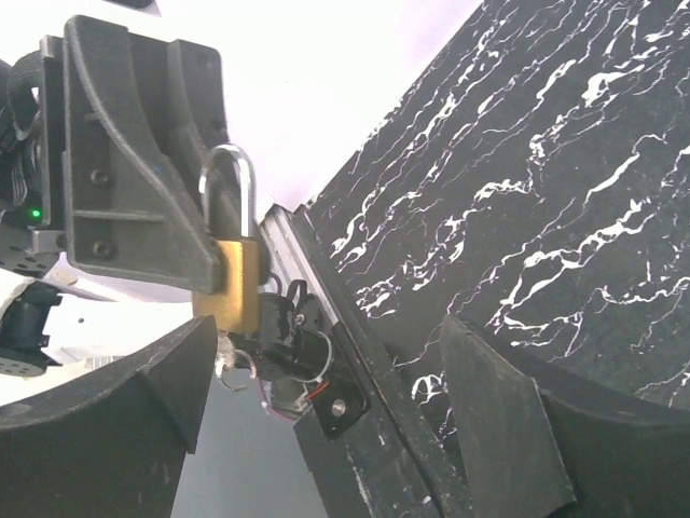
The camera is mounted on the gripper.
200 mm — is the spot at pixel [647, 367] closer than that to the camera? True or false?
false
The spot at pixel [102, 330] from the spot at pixel [494, 449], distance? [mm] Roughly is fine.
471 mm
What distance is the spot at pixel [494, 449] from the camera at? [mm] Roughly is fine.
101 mm
